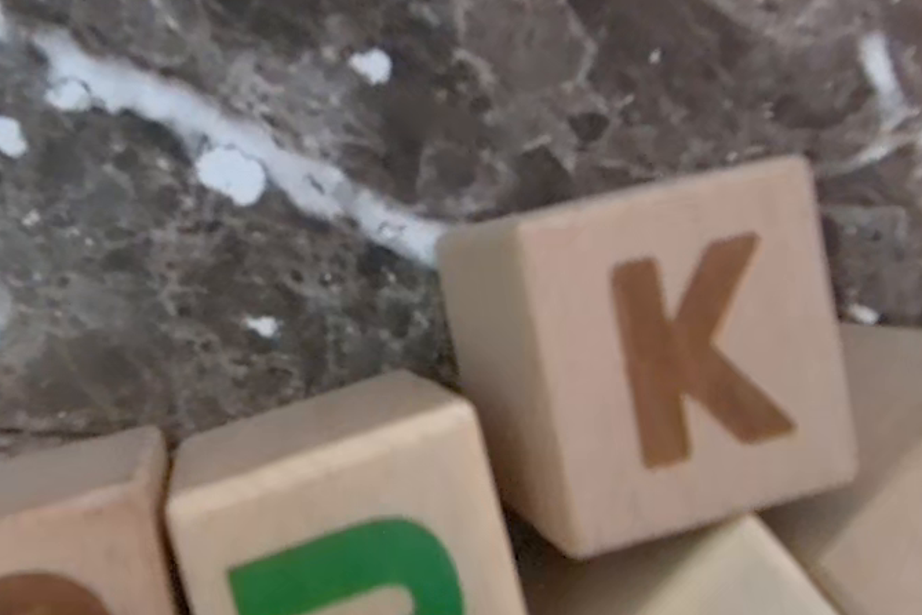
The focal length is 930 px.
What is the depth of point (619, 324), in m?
0.085
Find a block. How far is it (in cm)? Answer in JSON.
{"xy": [636, 310], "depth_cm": 8.5}
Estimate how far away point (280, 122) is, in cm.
11.0
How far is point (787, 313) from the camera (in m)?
0.087
